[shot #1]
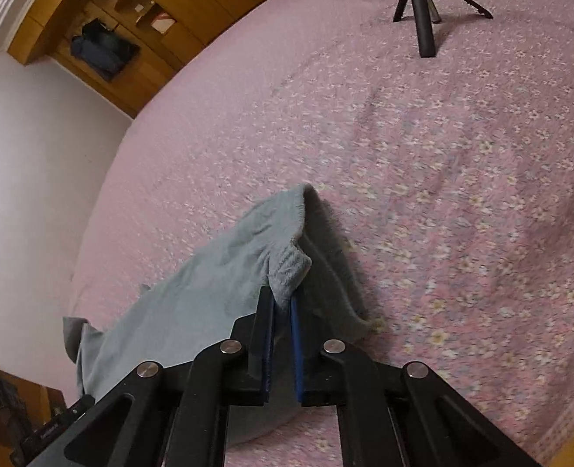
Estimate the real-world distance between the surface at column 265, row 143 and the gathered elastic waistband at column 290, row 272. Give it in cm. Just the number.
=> 24
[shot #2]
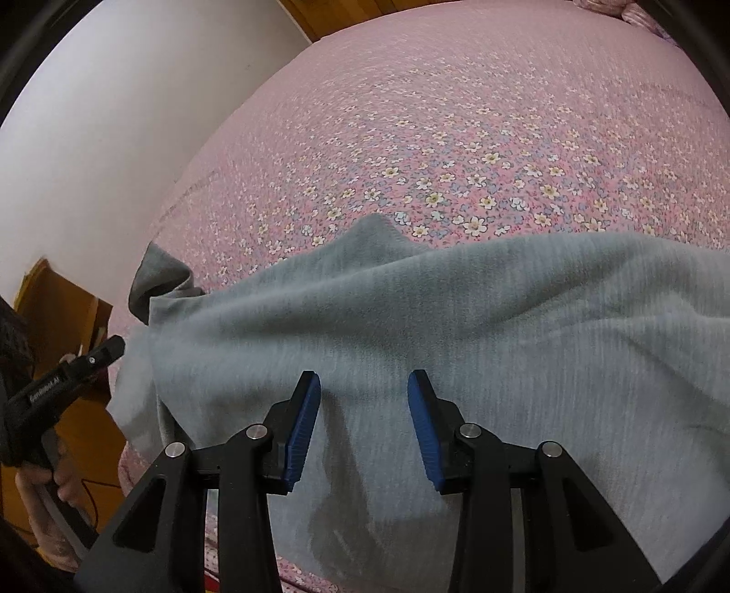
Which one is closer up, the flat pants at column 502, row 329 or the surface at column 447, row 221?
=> flat pants at column 502, row 329
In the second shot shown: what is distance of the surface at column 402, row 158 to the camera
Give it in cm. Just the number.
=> 17
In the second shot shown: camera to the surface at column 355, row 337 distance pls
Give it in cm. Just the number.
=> 12
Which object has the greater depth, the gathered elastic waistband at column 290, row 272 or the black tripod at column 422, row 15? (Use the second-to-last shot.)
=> black tripod
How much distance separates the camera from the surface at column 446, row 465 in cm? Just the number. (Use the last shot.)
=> 6
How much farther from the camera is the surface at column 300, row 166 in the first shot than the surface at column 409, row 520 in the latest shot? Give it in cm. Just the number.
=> 18
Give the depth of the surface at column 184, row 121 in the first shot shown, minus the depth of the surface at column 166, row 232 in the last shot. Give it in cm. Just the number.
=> 24
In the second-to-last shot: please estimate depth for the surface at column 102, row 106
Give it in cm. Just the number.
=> 254
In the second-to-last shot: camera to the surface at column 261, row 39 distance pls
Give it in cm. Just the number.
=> 60
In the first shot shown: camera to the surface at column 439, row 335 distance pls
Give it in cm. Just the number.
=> 13
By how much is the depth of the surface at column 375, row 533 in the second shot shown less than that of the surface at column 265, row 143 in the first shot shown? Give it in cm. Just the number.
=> 23
